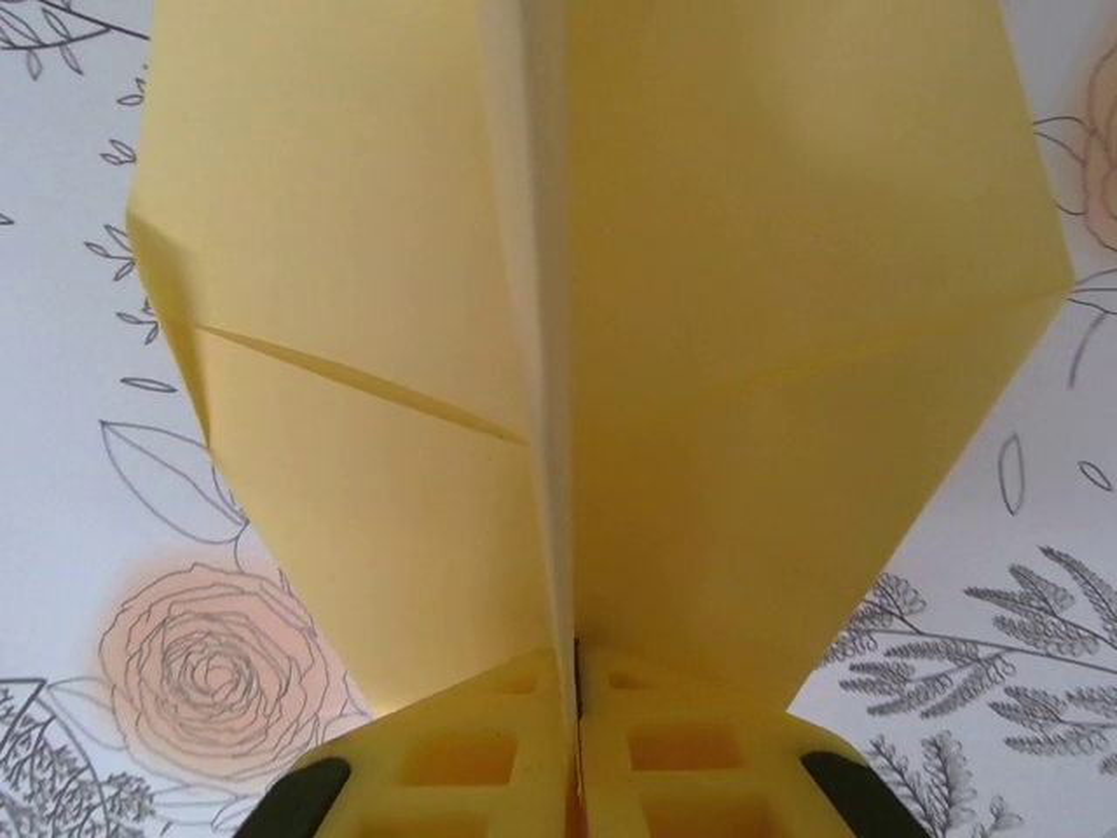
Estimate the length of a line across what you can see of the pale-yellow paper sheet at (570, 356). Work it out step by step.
Real span ≈ 12.8 cm
Opposite edges: (177, 356), (1023, 356)
Span in pixels = 1023 − 177 = 846 px
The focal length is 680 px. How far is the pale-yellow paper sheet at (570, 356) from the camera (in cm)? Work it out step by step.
Distance from the camera = focal length × real span / span in pixels = 680 × 12.8 / 846 = 10.3 cm
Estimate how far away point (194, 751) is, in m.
0.11
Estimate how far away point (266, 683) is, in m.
0.11
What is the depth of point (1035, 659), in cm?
11.4
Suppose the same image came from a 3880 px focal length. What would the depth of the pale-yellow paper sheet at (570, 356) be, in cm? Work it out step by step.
Distance from the camera = focal length × real span / span in pixels = 3880 × 12.8 / 846 = 58.7 cm
